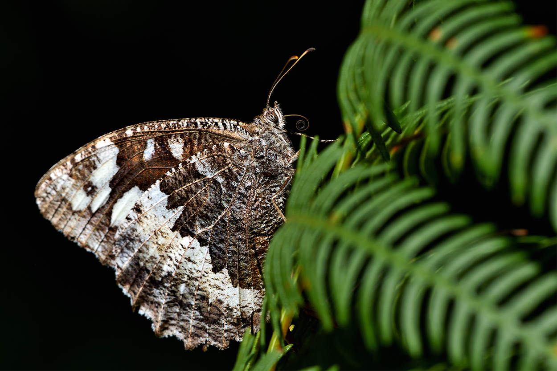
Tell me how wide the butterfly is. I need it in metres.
about 0.04 m

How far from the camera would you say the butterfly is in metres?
about 0.09 m

